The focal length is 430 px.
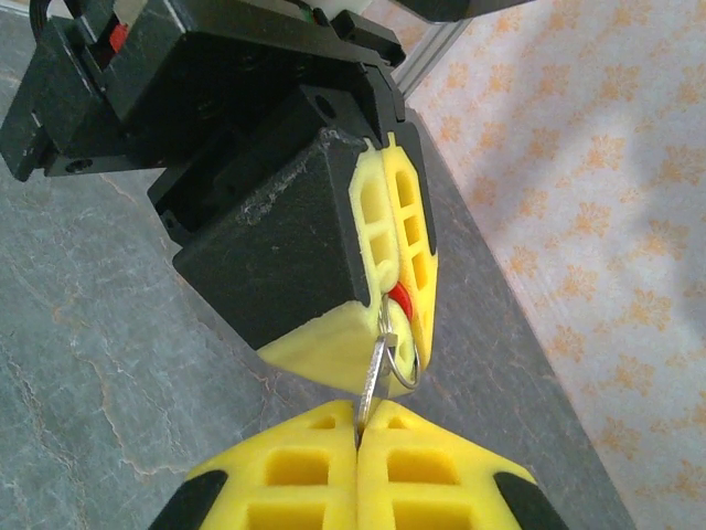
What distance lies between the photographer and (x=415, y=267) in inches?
4.98

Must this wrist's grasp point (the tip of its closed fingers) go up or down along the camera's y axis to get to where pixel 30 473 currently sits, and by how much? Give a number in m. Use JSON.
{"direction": "down", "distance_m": 0.104}

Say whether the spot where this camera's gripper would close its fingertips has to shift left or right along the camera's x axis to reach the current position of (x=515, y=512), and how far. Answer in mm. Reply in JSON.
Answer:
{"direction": "right", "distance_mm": 20}

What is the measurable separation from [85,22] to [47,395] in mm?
320

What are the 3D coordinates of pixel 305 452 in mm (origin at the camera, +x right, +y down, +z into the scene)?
(-9, 32, 72)

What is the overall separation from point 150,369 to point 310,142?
0.330m

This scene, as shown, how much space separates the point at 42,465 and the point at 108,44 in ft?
1.049

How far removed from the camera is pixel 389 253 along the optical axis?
10.8 centimetres

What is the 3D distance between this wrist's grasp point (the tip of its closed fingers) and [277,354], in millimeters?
26

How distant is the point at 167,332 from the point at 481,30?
0.708 m

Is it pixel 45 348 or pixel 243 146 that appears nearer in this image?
pixel 243 146

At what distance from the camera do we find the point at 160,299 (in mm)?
386

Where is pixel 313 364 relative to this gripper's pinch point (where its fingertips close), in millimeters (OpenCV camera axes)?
(-11, -10, 13)

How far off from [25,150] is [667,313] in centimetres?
67.0

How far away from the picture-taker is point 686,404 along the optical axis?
543 millimetres

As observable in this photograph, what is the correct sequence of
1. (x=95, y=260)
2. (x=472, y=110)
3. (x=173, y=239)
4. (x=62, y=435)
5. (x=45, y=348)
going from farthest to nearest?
(x=472, y=110)
(x=95, y=260)
(x=45, y=348)
(x=62, y=435)
(x=173, y=239)

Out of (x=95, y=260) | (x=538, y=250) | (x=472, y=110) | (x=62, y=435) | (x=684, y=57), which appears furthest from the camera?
(x=472, y=110)

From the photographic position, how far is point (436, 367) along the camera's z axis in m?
0.528

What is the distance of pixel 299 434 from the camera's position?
0.248 feet

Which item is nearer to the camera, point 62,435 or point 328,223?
point 328,223

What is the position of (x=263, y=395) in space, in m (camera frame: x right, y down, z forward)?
(-0.086, 0.123, 0.393)

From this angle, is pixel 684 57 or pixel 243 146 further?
pixel 684 57

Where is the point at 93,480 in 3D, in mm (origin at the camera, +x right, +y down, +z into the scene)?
(-184, 152, 297)

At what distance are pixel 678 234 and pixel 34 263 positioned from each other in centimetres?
70.0

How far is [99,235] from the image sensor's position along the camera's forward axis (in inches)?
15.17

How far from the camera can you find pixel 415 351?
0.117 metres

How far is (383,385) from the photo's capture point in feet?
0.349
